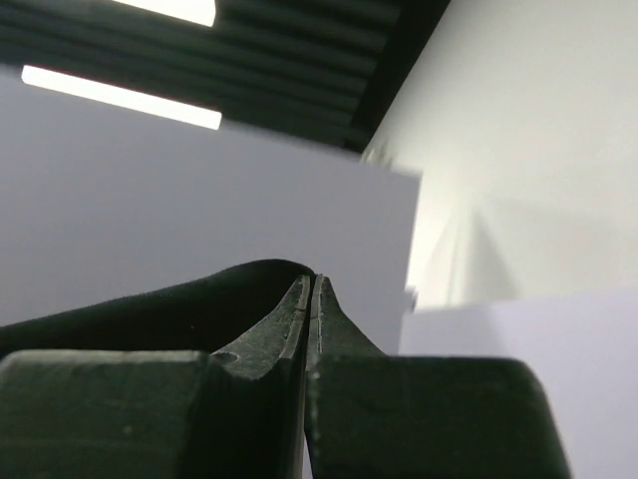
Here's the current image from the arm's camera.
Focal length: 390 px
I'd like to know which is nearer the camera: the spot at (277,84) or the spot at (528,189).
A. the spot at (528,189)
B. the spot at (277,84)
A. the spot at (528,189)

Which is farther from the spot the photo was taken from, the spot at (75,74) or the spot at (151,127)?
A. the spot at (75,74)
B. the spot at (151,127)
A. the spot at (75,74)

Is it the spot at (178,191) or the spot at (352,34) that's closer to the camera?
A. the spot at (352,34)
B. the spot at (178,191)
B. the spot at (178,191)

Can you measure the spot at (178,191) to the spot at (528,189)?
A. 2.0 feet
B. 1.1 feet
A. 2.0 feet

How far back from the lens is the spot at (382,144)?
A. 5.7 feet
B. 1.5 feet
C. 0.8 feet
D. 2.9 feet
A. 5.7 feet

